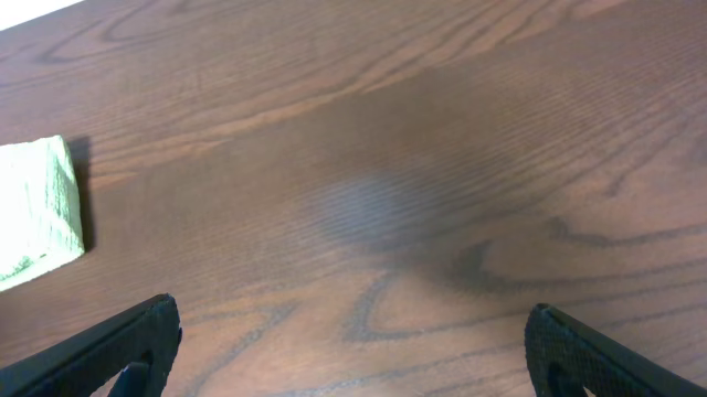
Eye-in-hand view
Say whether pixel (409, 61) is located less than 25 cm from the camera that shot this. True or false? false
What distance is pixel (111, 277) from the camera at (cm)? Its depth is about 32.3 cm.
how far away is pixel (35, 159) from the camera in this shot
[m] The camera is 0.351 m from pixel (35, 159).
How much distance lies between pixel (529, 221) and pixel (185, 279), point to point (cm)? My estimate is 29.1 cm.
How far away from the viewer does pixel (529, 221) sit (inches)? Somewhere near 11.1 in.
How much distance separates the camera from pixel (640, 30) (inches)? About 13.4 in.
